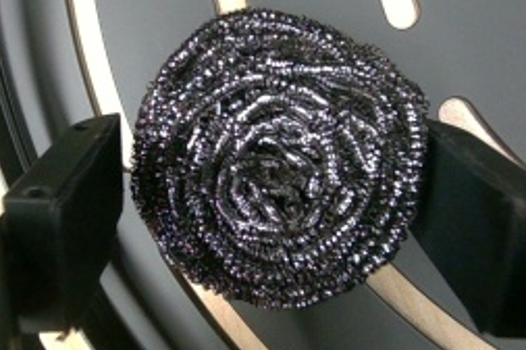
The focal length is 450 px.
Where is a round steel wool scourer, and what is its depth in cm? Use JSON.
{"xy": [281, 146], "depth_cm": 6.9}
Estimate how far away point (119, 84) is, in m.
0.13
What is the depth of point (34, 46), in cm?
12.9
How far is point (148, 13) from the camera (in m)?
0.12
